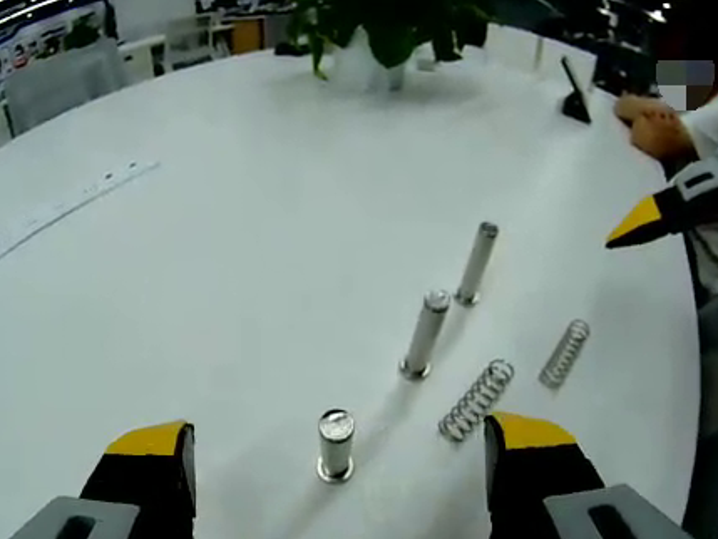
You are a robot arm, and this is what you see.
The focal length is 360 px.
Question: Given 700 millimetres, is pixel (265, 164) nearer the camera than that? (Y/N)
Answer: Y

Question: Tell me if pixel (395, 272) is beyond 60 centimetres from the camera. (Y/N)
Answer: N

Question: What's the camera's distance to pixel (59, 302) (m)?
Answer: 0.201 metres

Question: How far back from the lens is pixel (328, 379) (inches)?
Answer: 7.4 inches

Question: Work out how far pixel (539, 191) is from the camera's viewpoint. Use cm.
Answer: 36.2 centimetres

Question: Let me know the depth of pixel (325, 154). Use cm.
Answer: 38.3 centimetres

